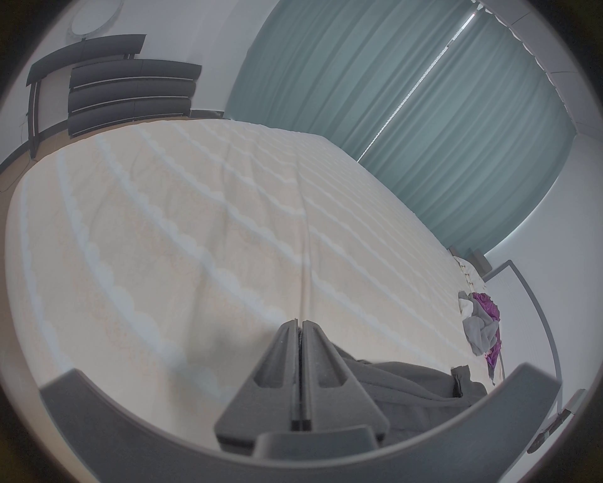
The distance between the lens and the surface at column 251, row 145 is 13.8in.
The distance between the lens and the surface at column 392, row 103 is 38.5in.
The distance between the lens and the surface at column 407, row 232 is 22.4in.
